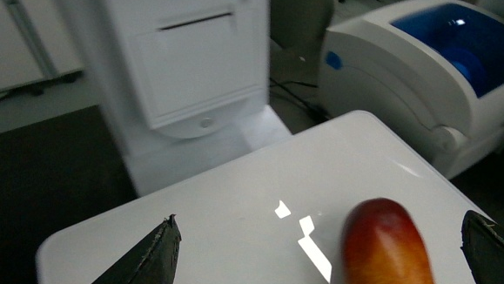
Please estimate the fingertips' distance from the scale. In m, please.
Approx. 0.244 metres
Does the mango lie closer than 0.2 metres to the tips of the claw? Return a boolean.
True
